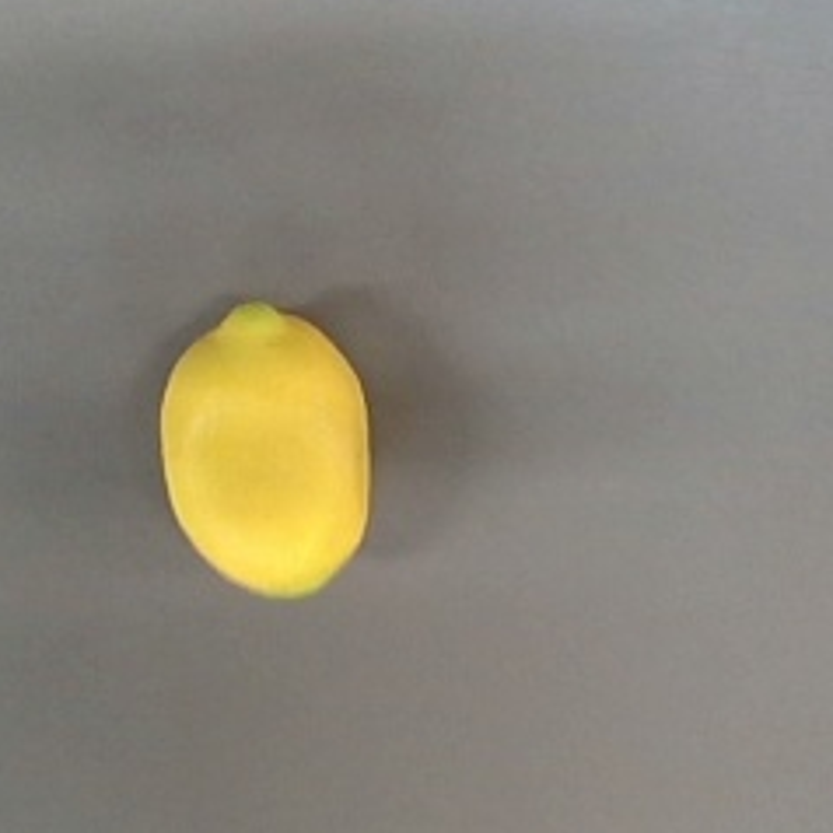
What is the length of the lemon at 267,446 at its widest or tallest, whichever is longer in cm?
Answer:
Roughly 8.8 centimetres.
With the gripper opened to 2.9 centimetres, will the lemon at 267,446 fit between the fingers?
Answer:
No.
